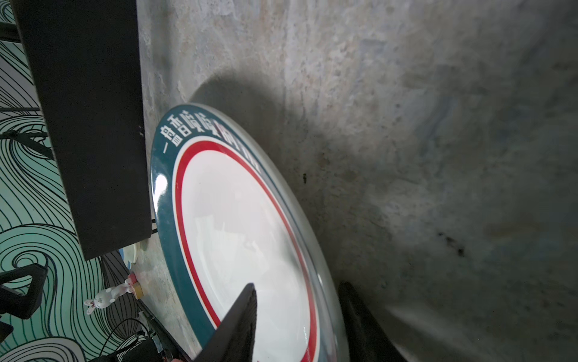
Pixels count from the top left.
**Question:** If you stretched a string from the surface at x=237, y=52 straight to the surface at x=342, y=54, how long would it be, in cm? Leave out the unit.
**Answer:** 6.3

**Question:** In the actual world, the surface at x=295, y=46 is how far from the surface at x=343, y=288, in cm? Leave out the unit.
**Answer:** 9.9

**Question:** Please report the distance between the lens and the surface at x=342, y=54. [cm] Leave out the unit.
**Answer:** 7.4

**Question:** Work out how far the surface at x=186, y=290 is from the surface at x=279, y=31. [cm] Leave out the unit.
**Answer:** 21.9

**Question:** Which has the larger distance to the camera, the surface at x=186, y=290 or the surface at x=343, y=288?
**Answer:** surface at x=186, y=290

